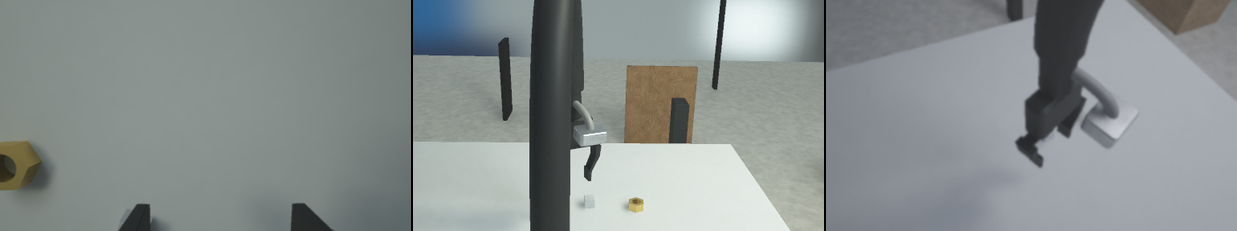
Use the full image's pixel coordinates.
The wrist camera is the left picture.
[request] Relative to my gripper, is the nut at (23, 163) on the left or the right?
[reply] My answer: left.
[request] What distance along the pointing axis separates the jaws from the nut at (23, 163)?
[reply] About 0.078 metres, forward only.
